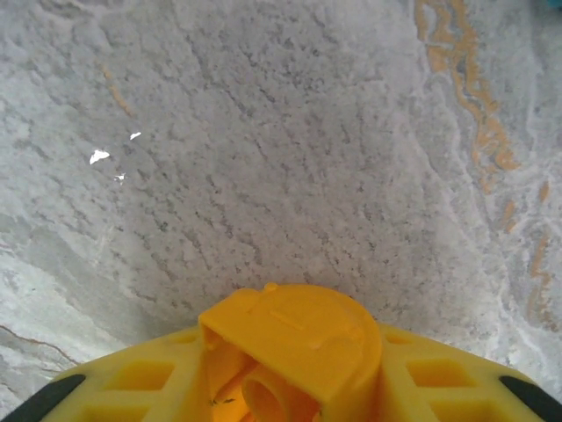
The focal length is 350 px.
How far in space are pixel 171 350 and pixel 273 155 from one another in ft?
0.154

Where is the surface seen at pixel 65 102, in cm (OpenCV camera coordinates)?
(-4.4, -2.2, 6.8)

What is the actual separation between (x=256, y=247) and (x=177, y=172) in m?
0.025

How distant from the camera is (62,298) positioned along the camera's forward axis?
8.5 centimetres

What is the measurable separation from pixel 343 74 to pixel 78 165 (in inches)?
2.32

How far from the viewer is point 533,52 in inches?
2.74

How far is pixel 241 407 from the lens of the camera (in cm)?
8.6

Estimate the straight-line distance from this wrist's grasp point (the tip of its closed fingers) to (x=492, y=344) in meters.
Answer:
0.059

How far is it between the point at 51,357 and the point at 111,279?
32 mm

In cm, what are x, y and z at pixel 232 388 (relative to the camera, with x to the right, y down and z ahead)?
(-1.3, 4.3, 8.3)

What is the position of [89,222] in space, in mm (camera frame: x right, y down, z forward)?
(-45, 3, 78)

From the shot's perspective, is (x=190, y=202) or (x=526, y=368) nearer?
(x=190, y=202)

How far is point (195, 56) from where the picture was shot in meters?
0.067

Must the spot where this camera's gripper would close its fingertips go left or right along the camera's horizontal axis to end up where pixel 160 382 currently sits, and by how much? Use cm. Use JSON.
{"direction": "left", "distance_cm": 2.7}

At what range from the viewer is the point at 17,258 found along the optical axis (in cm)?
8.0

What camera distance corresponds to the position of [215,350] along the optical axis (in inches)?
3.03

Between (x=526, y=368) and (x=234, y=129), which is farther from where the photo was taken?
(x=526, y=368)

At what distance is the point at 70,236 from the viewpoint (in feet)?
0.259

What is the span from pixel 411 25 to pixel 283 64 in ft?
0.086

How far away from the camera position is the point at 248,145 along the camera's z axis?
74 millimetres

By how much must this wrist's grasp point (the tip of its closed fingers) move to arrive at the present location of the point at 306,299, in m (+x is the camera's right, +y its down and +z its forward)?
(0.003, -0.015, -0.016)

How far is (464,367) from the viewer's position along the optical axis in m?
0.065

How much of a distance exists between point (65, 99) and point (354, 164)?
2.40 inches
